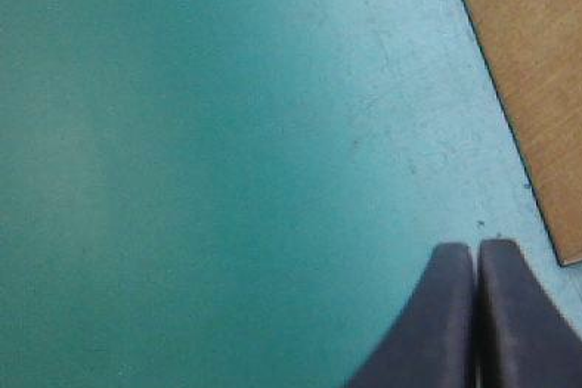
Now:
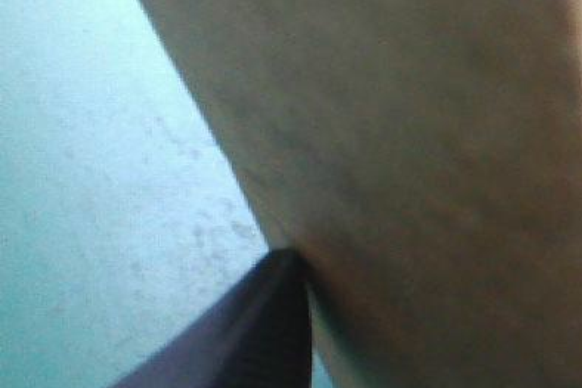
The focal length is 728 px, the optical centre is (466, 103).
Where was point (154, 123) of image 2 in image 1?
out of view
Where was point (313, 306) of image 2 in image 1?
on the gripper
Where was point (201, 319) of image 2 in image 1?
on the gripper
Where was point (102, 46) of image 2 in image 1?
out of view
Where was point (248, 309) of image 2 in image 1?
on the gripper
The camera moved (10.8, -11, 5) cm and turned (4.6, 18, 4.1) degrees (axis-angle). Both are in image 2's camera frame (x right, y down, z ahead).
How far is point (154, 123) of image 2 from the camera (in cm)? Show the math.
Match in image 1: out of view, so can't triangulate
Estimated depth ≈ 41.0 cm
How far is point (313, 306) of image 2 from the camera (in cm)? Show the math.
Match in image 1: it moves with the camera, so can't triangulate
Estimated depth ≈ 12.9 cm
